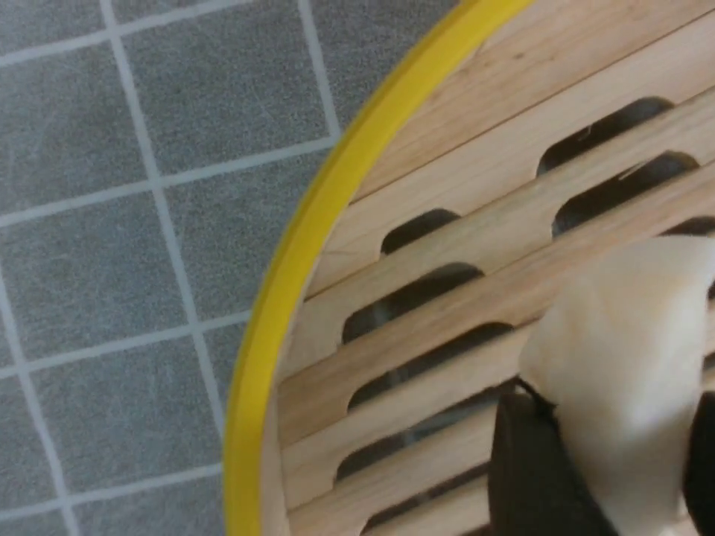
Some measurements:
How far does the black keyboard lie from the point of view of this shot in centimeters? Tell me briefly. I'd need a view that shows the black keyboard, and this one doesn't.
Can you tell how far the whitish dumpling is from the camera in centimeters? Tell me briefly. Looks like 10 centimeters.
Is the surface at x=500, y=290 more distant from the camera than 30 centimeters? No
